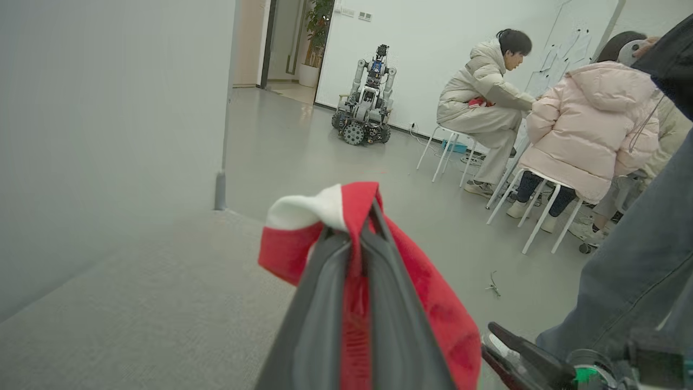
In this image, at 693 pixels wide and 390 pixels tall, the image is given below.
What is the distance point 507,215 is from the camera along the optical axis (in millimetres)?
2036

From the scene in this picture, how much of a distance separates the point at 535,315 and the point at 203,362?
4.310ft

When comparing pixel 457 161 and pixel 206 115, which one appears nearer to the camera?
pixel 206 115

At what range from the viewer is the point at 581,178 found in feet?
4.858

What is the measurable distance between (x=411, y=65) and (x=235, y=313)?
3863mm

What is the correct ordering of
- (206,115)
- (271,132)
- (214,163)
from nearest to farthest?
(206,115)
(214,163)
(271,132)

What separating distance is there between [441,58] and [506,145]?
1.923 meters

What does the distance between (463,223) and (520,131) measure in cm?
100.7

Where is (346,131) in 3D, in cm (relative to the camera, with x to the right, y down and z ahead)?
(-0.2, -56.3, 268.7)

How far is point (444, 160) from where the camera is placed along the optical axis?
2986 millimetres

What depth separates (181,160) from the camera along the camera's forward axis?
81.0 cm

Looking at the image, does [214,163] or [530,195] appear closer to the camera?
[214,163]

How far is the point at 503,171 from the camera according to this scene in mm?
2186

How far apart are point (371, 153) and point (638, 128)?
1841 millimetres

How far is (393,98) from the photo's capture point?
3.796 m

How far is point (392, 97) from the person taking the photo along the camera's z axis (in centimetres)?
376.3

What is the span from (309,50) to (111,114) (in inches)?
170.77

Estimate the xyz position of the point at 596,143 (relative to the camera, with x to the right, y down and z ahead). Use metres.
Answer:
(1.385, -0.240, 1.411)

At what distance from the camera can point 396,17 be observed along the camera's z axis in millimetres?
3471

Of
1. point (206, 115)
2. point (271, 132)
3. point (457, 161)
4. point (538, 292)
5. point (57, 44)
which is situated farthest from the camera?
point (457, 161)

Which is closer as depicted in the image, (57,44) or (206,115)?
(57,44)

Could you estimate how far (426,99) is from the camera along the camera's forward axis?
12.062 ft

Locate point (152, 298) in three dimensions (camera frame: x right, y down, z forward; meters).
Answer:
(-0.267, 0.155, 0.353)
